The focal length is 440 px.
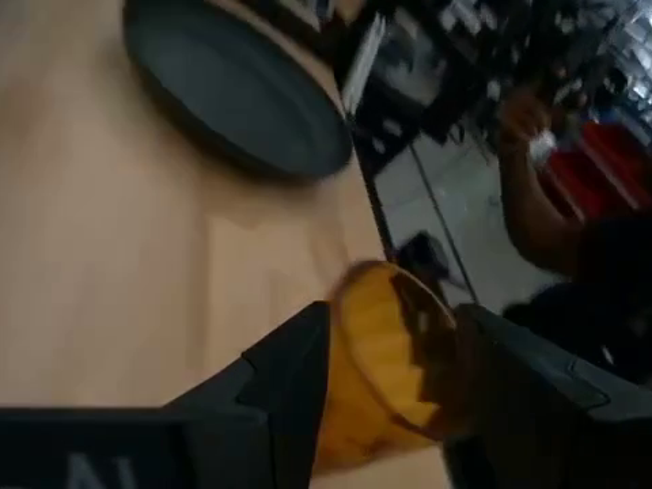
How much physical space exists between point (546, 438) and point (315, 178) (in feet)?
1.276

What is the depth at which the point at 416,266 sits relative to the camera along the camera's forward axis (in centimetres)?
43.1

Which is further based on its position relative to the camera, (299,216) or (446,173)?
(446,173)

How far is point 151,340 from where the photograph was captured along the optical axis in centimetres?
25.0

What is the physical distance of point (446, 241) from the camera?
115.54 inches

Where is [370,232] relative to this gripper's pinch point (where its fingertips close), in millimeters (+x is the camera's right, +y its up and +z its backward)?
(31, 33, -380)

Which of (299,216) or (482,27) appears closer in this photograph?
(299,216)

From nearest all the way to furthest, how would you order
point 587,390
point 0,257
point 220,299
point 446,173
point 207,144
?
point 587,390
point 0,257
point 220,299
point 207,144
point 446,173

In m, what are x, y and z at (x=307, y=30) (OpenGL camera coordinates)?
(-0.029, 0.349, -0.722)

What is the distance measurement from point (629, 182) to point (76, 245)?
3.898 meters

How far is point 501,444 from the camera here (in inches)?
3.08

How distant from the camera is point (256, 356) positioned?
0.241ft

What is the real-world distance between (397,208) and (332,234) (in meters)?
2.314

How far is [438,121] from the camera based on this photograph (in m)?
0.861

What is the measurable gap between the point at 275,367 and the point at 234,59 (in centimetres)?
50.4

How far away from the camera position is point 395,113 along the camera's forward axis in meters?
0.821

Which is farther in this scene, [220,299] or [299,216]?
[299,216]

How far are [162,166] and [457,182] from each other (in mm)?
3556

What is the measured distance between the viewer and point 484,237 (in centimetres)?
350.0

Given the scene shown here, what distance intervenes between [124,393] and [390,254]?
310mm

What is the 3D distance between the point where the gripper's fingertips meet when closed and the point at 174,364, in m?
0.181

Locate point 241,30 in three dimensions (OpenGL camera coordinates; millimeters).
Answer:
(-98, 251, -524)

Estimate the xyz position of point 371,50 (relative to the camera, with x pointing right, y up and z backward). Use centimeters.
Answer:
(7.3, 30.6, -69.2)

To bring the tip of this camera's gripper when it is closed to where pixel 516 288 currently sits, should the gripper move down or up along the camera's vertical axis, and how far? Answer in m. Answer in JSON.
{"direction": "down", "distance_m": 0.318}

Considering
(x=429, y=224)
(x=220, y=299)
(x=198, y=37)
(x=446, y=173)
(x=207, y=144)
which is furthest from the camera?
(x=446, y=173)

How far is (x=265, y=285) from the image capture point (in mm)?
334

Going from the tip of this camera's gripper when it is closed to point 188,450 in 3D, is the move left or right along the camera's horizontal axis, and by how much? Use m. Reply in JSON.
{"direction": "left", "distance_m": 0.029}
